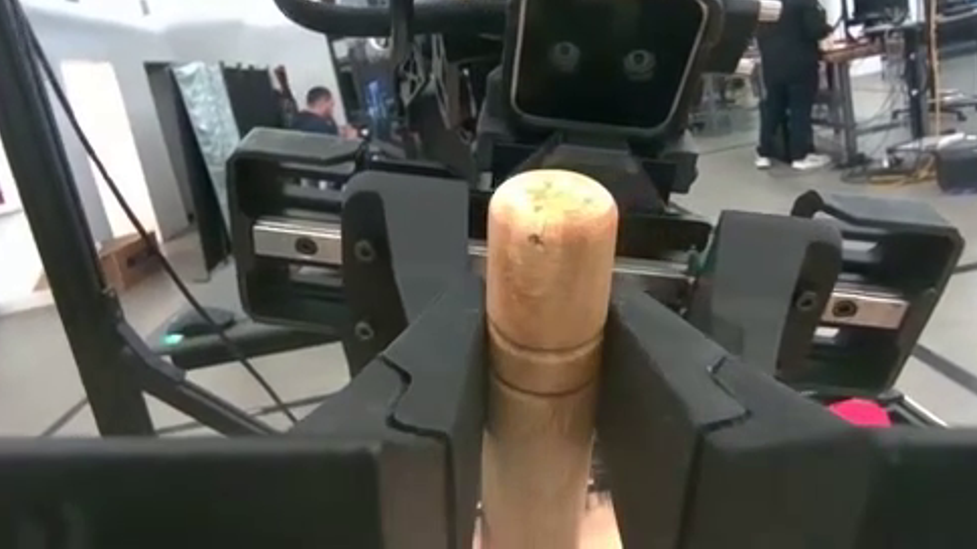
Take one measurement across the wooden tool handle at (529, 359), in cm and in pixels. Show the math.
Real size ≈ 1.5 cm
Opposite edges: (491, 358), (598, 362)
Size in the image = √((598 - 491)² + (362 - 358)²) = 107 px
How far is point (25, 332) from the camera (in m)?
4.72
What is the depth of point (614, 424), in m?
0.09
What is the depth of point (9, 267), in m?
5.26
